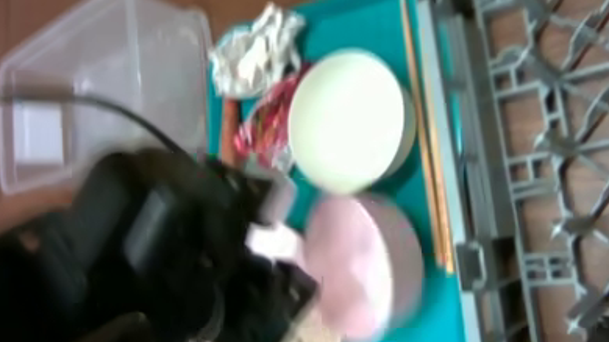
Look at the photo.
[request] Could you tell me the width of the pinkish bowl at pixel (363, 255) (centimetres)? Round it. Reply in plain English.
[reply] Around 9 cm across.
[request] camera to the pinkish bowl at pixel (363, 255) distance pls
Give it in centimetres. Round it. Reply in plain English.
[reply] The pinkish bowl at pixel (363, 255) sits about 40 cm away.
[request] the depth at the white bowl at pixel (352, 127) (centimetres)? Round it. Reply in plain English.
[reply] 43 cm from the camera.
